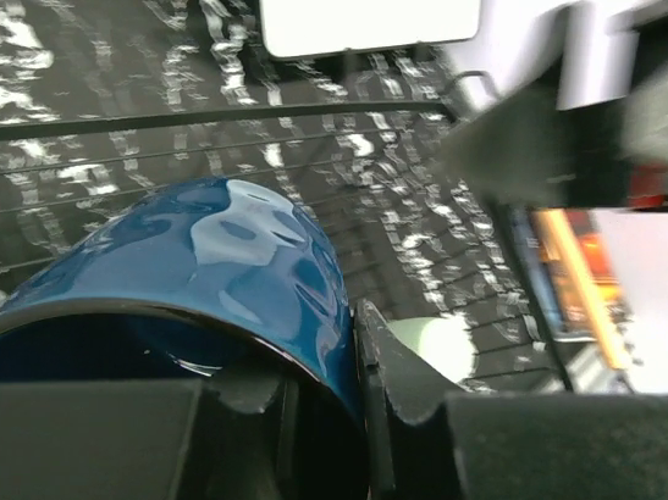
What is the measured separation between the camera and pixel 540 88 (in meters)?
0.213

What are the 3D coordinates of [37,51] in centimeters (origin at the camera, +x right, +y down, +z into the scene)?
(-26.7, -17.9, 42.9)

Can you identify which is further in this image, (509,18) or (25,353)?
(509,18)

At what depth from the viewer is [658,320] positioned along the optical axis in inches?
28.25

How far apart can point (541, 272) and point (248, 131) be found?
1.477 feet

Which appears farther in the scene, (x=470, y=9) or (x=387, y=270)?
(x=470, y=9)

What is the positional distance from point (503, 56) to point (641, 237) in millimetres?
358

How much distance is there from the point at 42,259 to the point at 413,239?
39.1 cm

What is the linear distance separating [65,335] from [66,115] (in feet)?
1.237

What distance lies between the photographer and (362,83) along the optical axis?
2.078 feet

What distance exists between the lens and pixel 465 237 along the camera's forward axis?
64.0cm

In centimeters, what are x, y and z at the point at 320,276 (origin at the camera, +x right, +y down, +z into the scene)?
(-0.3, 0.6, 11.4)

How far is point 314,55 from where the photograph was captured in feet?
1.856

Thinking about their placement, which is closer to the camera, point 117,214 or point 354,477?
point 354,477

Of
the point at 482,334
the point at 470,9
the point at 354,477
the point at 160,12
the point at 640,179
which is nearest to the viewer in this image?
the point at 354,477

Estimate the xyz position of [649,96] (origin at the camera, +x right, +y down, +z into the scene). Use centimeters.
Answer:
(7.7, -3.7, 11.3)

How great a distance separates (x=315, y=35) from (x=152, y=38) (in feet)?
0.599

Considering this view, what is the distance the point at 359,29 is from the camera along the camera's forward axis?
600mm

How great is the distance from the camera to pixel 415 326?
39.1cm

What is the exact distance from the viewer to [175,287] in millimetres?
82

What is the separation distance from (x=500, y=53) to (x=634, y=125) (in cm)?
74.8

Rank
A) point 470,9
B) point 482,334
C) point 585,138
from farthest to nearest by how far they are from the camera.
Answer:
1. point 470,9
2. point 482,334
3. point 585,138

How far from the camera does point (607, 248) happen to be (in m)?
0.741
